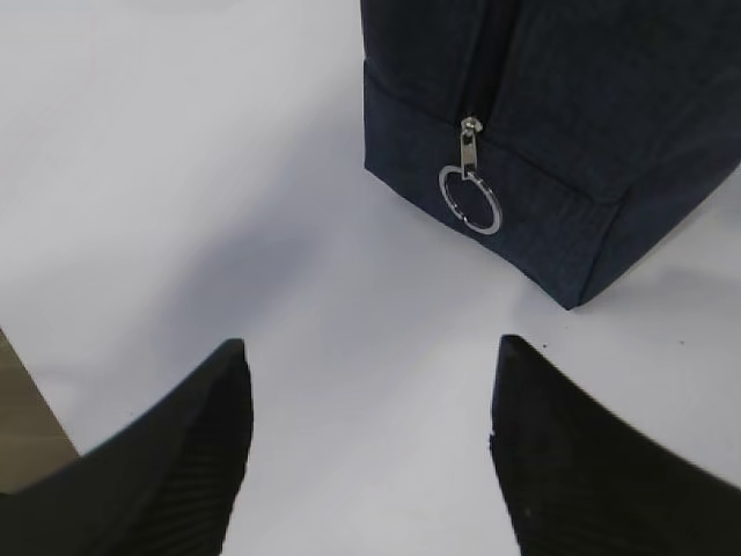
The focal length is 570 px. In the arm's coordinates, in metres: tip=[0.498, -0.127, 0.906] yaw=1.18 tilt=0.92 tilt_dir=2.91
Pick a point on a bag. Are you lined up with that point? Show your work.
Bag: at (559, 130)
Where the gripper would land if lowered vertically: (427, 464)
Error right in the image ≈ 0.054 m
Error up in the image ≈ 0.079 m
Image right, in the arm's axes = (cos(yaw), sin(yaw)) = (cos(1.18), sin(1.18)) = (0.381, 0.925)
Image up, in the arm's axes = (-sin(yaw), cos(yaw)) = (-0.925, 0.381)
Move = error right * image right + error up * image up = 0.054 * (0.381, 0.925) + 0.079 * (-0.925, 0.381) = (-0.053, 0.080) m
New position = tip + move = (0.498, -0.127) + (-0.053, 0.080) = (0.445, -0.047) m
Distance to move = sqrt((-0.053)^2 + 0.080^2) = 0.096 m
Lined up (within 0.02 m)? 0.096 >= 0.02, so no
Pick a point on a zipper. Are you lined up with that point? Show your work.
Zipper: at (479, 95)
Where the gripper would land if lowered vertically: (427, 464)
Error right in the image ≈ 0.032 m
Error up in the image ≈ 0.095 m
Image right, in the arm's axes = (cos(yaw), sin(yaw)) = (cos(1.18), sin(1.18)) = (0.381, 0.925)
Image up, in the arm's axes = (-sin(yaw), cos(yaw)) = (-0.925, 0.381)
Move = error right * image right + error up * image up = 0.032 * (0.381, 0.925) + 0.095 * (-0.925, 0.381) = (-0.076, 0.066) m
New position = tip + move = (0.498, -0.127) + (-0.076, 0.066) = (0.422, -0.061) m
Distance to move = sqrt((-0.076)^2 + 0.066^2) = 0.101 m
Lined up (within 0.02 m)? 0.101 >= 0.02, so no
